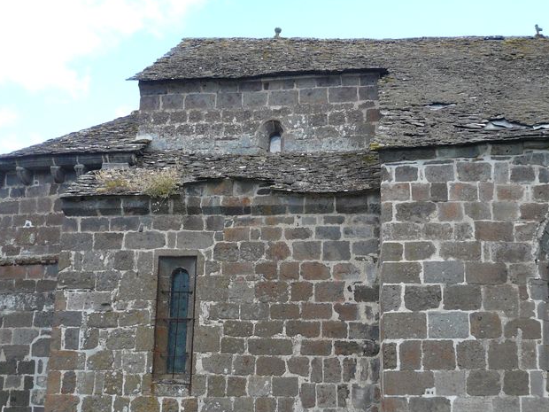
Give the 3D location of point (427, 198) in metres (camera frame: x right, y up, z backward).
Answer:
(2.29, 0.11, -10.12)

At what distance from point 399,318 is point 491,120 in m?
3.52

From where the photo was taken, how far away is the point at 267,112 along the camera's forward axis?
44.0 ft

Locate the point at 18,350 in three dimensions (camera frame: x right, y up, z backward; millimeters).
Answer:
(-4677, -2639, -12444)

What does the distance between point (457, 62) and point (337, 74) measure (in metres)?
2.62

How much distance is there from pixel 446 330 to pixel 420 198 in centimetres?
201

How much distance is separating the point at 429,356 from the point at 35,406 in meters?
7.12

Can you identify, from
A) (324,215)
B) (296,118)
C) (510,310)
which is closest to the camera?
(510,310)

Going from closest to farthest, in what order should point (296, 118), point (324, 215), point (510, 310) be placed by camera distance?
1. point (510, 310)
2. point (324, 215)
3. point (296, 118)

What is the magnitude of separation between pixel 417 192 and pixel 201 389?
4.58 metres

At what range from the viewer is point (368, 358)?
34.5ft

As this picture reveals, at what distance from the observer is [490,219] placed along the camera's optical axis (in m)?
9.92

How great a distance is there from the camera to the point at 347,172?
38.0ft

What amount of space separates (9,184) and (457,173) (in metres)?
8.68

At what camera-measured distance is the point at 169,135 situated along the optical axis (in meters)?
13.5

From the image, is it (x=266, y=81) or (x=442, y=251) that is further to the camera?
(x=266, y=81)

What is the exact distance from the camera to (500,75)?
13.0 meters

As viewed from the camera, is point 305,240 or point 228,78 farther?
point 228,78

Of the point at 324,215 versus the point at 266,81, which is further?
the point at 266,81

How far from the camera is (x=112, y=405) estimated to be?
10.7 meters

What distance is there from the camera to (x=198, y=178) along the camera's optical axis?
1153 cm

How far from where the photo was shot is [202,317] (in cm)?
1101

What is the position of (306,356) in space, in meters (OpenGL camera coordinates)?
(0.51, -2.39, -10.65)
